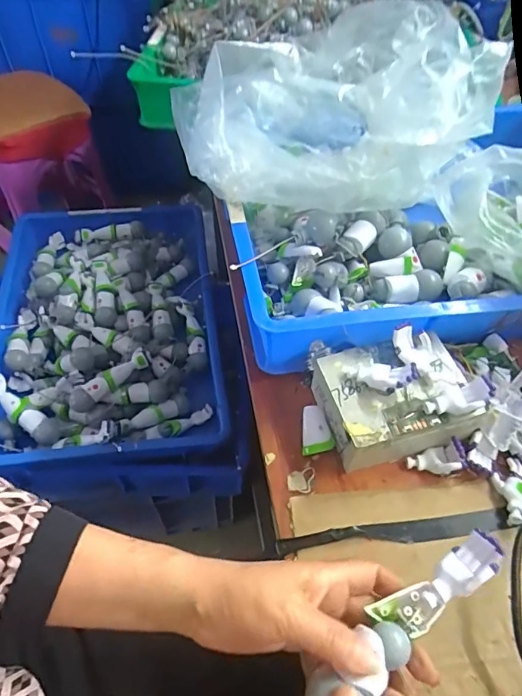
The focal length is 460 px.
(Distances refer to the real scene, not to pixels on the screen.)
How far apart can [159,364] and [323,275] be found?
41.0 centimetres

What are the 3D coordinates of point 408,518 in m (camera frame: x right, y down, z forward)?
(0.121, 0.141, 0.378)

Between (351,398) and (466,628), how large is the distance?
0.186m

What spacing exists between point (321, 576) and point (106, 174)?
66.90 inches

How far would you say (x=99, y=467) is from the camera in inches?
28.02

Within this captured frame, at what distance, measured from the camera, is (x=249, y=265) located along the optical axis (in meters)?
0.446

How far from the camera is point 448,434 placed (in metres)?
0.402

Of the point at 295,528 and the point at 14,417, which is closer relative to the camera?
the point at 295,528

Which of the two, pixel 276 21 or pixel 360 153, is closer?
pixel 360 153

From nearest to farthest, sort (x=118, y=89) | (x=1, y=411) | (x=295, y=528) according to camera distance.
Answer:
1. (x=295, y=528)
2. (x=1, y=411)
3. (x=118, y=89)

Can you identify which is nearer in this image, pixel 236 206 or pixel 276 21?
pixel 236 206

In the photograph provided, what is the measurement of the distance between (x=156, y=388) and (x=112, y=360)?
0.083 meters

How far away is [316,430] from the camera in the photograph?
0.419m

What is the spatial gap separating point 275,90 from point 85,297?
1.553ft

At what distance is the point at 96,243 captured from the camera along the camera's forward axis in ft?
3.155

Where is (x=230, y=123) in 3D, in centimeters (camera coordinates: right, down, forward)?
(-3.4, -24.5, 51.2)

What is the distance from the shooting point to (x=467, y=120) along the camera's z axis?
0.445 metres

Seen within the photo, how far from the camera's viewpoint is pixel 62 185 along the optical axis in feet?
5.607

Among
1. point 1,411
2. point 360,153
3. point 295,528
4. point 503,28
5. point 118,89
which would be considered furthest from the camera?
point 118,89

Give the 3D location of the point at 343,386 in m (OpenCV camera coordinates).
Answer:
(0.072, 0.034, 0.402)

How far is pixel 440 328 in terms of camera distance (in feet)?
1.472

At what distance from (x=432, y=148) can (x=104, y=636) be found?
0.553m

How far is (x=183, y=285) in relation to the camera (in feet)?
3.001
